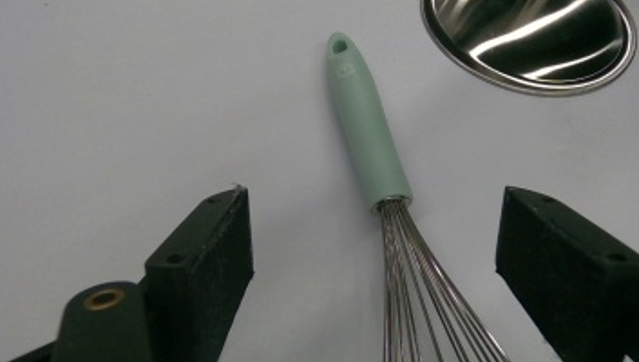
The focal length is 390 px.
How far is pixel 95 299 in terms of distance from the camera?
0.222 feet

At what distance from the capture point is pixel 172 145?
22.3 cm

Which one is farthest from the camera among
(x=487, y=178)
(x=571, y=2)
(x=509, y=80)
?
(x=571, y=2)

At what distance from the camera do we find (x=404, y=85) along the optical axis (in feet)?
0.797

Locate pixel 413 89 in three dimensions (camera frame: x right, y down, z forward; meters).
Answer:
(0.058, -0.056, 0.241)

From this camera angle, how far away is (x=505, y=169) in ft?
0.700

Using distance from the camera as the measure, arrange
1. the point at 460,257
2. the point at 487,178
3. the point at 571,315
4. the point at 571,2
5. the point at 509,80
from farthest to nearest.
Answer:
1. the point at 571,2
2. the point at 509,80
3. the point at 487,178
4. the point at 460,257
5. the point at 571,315

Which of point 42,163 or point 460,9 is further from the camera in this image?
point 460,9

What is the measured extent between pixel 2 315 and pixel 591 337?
0.225 meters

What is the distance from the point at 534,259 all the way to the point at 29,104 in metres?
0.275

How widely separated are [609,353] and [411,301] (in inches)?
4.41

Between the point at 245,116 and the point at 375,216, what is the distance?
0.096 metres

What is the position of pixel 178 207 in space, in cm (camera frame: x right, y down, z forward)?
(-7.3, 1.4, 20.5)

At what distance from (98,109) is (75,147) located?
2.7 centimetres

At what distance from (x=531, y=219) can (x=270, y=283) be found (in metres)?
0.129

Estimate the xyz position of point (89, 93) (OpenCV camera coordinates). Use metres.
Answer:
(-0.138, -0.053, 0.242)

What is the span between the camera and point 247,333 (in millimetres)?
175

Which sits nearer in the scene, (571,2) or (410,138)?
(410,138)

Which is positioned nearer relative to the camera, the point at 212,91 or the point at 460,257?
the point at 460,257

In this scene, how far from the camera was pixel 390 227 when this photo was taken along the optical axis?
0.183 metres

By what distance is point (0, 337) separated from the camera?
0.176m

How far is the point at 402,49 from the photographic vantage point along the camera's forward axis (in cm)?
25.8

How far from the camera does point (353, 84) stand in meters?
0.216
